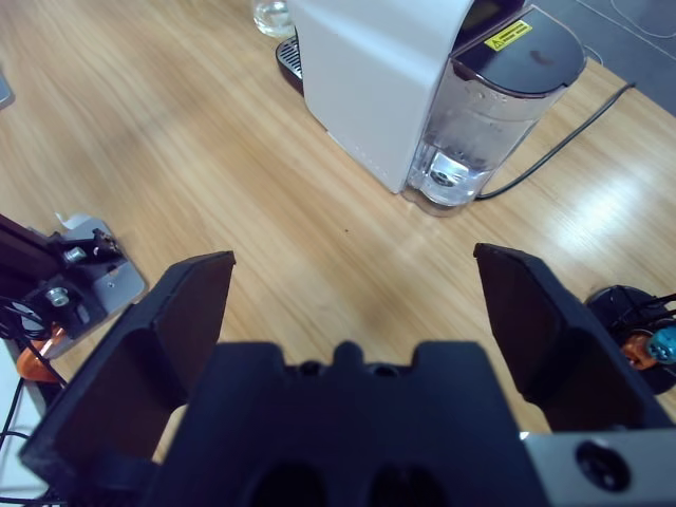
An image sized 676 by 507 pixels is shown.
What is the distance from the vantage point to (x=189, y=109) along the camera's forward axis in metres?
0.41

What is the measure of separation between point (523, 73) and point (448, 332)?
0.730 ft

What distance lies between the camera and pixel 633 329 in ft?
0.99

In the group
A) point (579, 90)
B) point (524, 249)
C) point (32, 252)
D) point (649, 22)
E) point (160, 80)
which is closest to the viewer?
point (32, 252)

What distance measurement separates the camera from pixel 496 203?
373mm

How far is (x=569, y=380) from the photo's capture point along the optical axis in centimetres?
7.5

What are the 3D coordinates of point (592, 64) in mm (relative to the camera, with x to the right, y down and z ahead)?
(381, -317, 474)

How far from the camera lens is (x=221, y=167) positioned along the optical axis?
0.37 m

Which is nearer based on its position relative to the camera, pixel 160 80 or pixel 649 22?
pixel 160 80

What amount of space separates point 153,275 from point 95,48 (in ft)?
1.27

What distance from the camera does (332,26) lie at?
27.8cm

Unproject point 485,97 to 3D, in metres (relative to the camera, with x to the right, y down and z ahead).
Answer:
(0.096, -0.118, 0.216)

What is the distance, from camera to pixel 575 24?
5.678 feet

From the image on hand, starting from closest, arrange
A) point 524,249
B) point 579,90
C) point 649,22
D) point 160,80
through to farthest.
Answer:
point 524,249, point 160,80, point 579,90, point 649,22

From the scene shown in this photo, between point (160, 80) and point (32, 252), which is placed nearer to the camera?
point (32, 252)

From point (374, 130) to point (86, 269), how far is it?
1.017ft

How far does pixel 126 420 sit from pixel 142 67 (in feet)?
1.75

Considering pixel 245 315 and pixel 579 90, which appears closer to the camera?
pixel 245 315

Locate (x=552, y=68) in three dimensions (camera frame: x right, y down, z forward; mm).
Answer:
(143, -139, 215)

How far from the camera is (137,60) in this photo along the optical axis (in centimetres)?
43.4

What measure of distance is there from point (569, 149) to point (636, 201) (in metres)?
0.10

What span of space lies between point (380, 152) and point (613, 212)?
29.4 centimetres

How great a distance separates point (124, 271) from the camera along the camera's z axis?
1.028 feet
